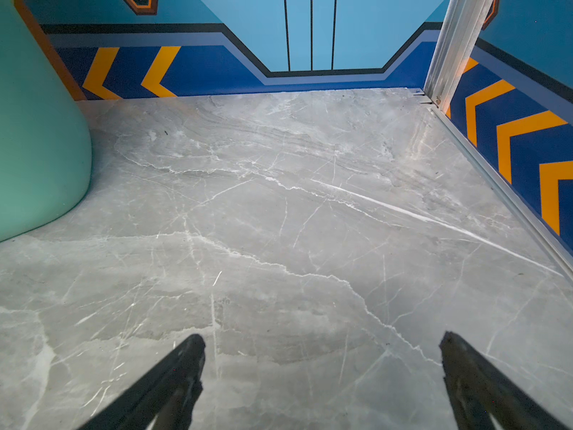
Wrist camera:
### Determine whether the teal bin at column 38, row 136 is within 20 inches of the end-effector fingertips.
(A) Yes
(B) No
(A)

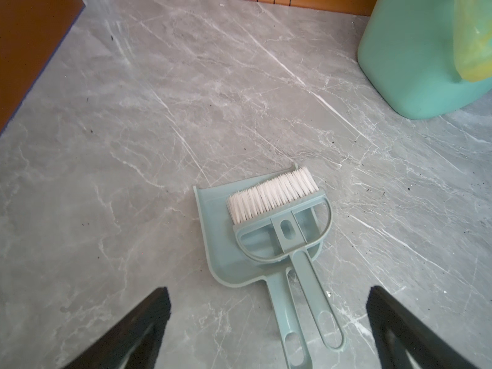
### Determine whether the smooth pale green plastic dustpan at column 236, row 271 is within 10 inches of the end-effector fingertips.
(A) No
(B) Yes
(B)

